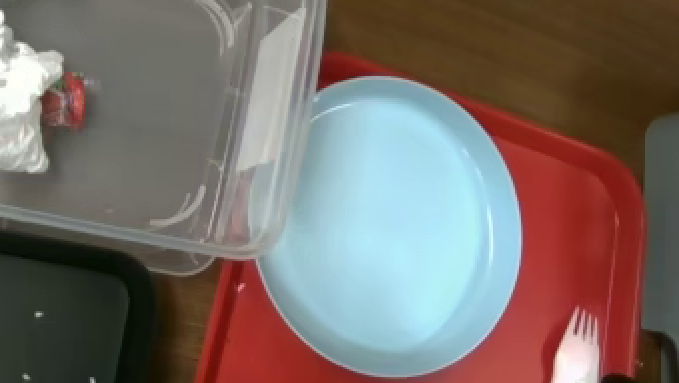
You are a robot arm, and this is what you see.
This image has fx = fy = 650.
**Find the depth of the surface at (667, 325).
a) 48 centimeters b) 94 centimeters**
a

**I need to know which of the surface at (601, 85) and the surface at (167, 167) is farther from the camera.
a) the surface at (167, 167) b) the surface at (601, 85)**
b

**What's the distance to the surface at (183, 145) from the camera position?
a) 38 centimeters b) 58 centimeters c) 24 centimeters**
a

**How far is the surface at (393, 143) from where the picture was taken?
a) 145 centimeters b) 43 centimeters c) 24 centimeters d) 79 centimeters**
b

